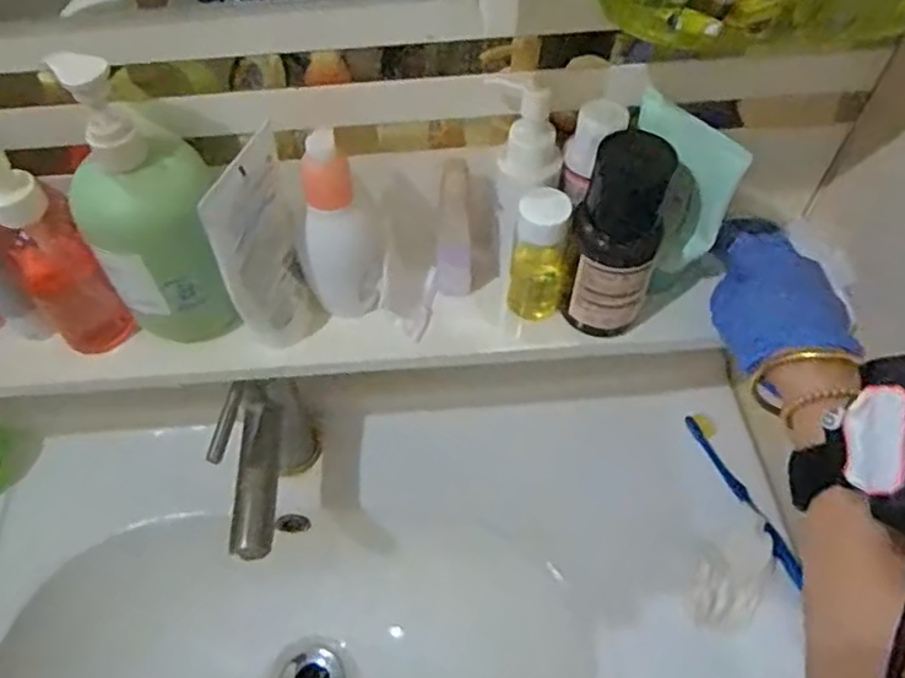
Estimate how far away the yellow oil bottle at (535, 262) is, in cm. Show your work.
Opposite edges: (545, 187), (533, 321)
Real size ≈ 8.5 cm
Size in pixels = √((545 - 533)² + (321 - 187)²) = 135 px
Focal length ≈ 720 px
Distance from the camera = focal length · real size / size in pixels = 720 · 8.5 / 135 = 45.3 cm
